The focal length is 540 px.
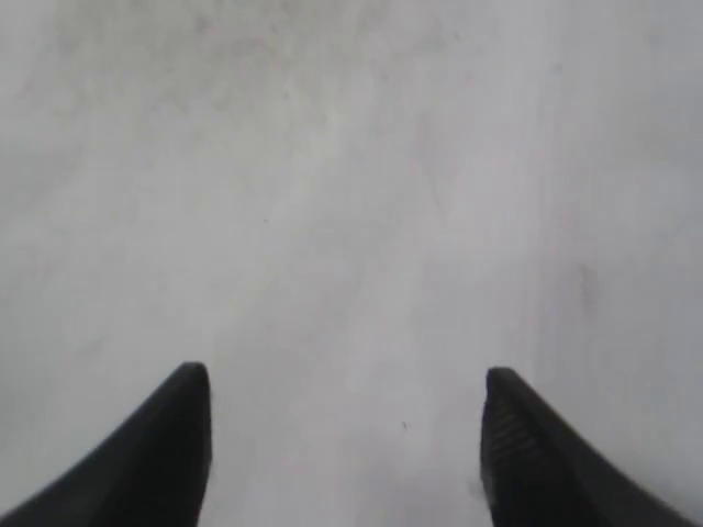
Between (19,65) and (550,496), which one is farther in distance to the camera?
(19,65)

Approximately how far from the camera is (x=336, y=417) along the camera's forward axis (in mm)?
172

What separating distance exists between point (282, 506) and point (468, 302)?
0.282 ft

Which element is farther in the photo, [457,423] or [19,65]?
[19,65]

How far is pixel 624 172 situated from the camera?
0.177 meters

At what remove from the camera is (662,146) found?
0.178 metres

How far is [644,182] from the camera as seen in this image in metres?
0.175

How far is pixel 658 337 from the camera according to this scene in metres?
0.160

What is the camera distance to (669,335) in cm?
16.0

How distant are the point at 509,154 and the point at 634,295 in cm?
6.0

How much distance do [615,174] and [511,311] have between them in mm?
57

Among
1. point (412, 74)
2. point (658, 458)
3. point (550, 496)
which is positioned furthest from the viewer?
point (412, 74)

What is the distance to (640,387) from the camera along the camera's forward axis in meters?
0.157

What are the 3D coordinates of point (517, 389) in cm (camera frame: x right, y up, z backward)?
(2.9, -2.7, -9.9)

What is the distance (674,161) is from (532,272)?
0.058 meters

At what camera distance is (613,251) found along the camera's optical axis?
170 mm

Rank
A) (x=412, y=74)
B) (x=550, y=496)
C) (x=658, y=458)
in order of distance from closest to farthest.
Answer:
(x=550, y=496) < (x=658, y=458) < (x=412, y=74)

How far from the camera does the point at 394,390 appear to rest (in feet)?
0.558

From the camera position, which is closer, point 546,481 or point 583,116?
point 546,481

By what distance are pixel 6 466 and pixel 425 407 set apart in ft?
0.544

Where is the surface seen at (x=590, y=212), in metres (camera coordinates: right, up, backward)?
(0.075, 0.009, -0.176)

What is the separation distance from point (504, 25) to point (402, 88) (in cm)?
4.4

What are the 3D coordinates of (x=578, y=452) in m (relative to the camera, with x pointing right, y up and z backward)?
(0.032, -0.031, -0.080)
